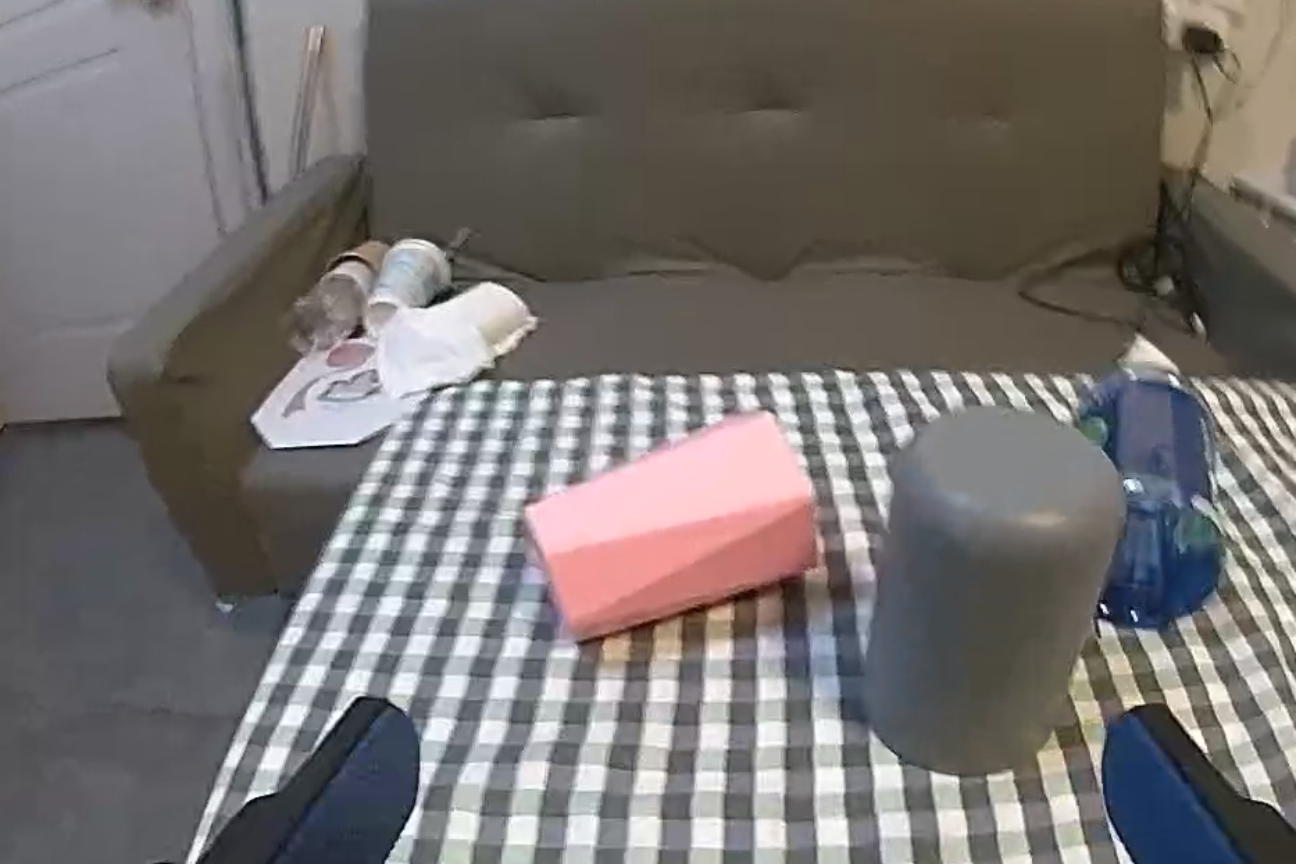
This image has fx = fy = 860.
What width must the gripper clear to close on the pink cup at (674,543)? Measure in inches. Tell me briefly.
Edge to edge, the pink cup at (674,543) spans 2.3 inches.

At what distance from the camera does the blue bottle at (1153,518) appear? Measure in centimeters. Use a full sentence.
Along the camera's viewing axis, the blue bottle at (1153,518) is 28.3 centimeters out.

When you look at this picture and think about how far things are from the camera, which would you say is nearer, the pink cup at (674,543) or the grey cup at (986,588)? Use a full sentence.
Looking at the pink cup at (674,543) and the grey cup at (986,588), the camera sits closer to the grey cup.

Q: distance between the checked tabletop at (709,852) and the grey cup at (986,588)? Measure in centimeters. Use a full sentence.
The actual distance between the checked tabletop at (709,852) and the grey cup at (986,588) is close to 11.1 centimeters.

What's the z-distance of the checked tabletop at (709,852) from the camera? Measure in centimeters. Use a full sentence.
The range from the camera to the checked tabletop at (709,852) is 23.3 centimeters.

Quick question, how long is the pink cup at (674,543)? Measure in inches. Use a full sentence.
Measured end to end, the pink cup at (674,543) is approximately 3.8 inches.

